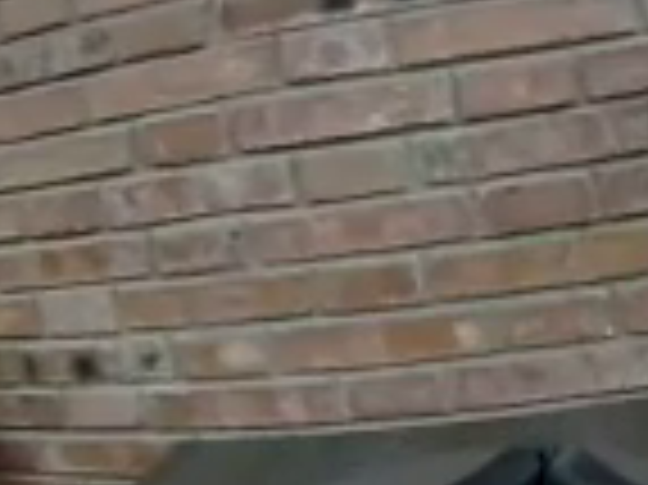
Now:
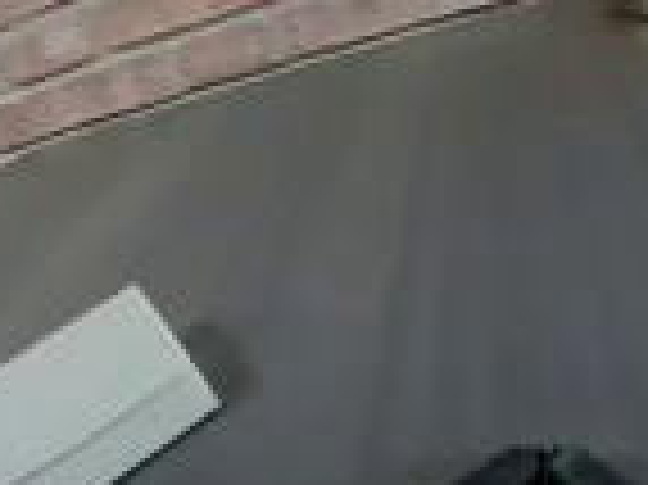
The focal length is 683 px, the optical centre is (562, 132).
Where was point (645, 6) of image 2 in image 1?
out of view
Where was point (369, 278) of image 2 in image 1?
out of view
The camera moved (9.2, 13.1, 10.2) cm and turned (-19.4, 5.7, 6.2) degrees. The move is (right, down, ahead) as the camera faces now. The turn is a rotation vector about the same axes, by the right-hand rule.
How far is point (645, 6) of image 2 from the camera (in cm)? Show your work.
In image 1: out of view, so can't triangulate
Depth by eye ≈ 46.9 cm
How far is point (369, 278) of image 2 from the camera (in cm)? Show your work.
In image 1: out of view, so can't triangulate
Depth by eye ≈ 25.2 cm
